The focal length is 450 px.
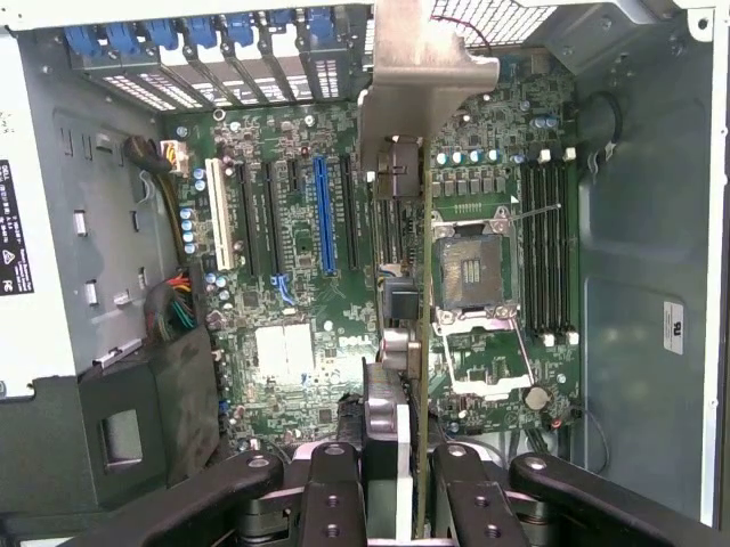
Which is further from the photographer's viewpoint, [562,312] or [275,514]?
[562,312]

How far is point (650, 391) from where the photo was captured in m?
0.288

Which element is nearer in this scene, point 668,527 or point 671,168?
point 668,527

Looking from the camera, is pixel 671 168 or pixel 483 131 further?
pixel 483 131

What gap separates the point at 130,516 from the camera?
7.8 centimetres

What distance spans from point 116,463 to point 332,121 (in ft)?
0.893

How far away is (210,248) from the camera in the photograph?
1.181 ft

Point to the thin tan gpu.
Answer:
[424, 81]

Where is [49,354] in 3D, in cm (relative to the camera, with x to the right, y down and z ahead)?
(-15.7, 3.8, 22.1)

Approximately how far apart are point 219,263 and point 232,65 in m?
0.148

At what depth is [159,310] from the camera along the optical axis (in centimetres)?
29.9

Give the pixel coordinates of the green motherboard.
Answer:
[331, 365]

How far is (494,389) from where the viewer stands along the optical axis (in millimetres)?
329

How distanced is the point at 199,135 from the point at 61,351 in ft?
0.645

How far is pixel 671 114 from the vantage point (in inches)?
9.71

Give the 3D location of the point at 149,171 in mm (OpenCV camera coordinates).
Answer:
(-143, -72, 298)

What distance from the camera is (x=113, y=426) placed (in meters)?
0.243

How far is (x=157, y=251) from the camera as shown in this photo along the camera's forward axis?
329 mm

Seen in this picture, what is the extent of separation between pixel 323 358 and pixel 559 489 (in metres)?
0.293
